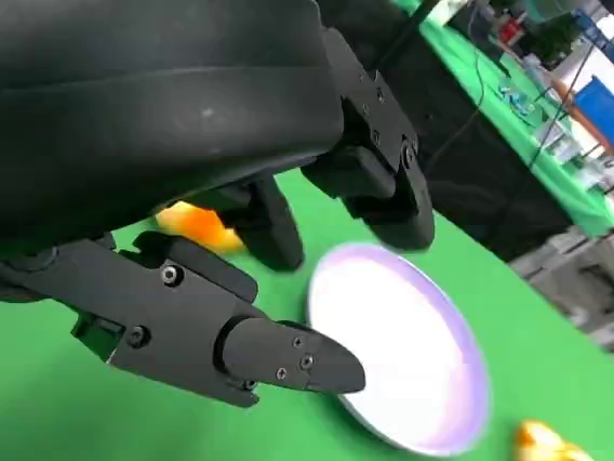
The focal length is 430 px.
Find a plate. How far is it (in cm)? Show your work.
Position in the image: (400, 363)
Edge pixels: (358, 244), (442, 457)
Apparent size = sqrt((442 - 358)^2 + (457 - 244)^2) = 229 px
True size: about 19.1 cm
Depth = focal length * true size / apparent size = 430 * 19.1 / 229 = 35.9 cm
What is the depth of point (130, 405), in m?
0.224
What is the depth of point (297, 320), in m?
0.327
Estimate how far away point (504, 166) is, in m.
0.946
